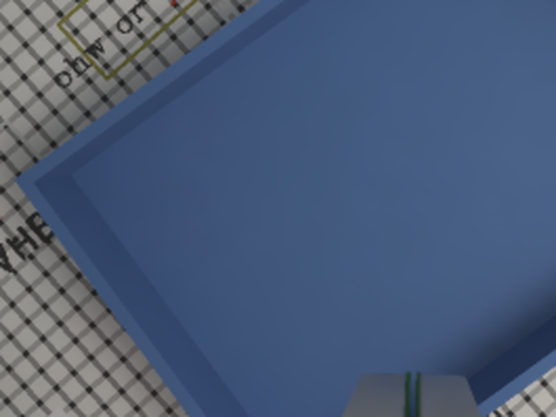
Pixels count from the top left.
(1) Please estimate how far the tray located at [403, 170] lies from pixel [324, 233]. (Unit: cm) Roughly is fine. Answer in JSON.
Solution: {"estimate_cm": 5}
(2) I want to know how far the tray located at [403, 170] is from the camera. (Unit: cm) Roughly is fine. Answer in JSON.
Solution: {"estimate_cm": 40}
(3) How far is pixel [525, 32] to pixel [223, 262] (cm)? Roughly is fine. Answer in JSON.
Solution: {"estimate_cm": 19}
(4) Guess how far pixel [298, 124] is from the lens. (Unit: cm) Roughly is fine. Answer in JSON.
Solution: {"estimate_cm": 40}
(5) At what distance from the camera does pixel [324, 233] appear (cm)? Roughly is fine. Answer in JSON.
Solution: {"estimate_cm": 41}
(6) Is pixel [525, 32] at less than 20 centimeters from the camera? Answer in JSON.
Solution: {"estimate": false}
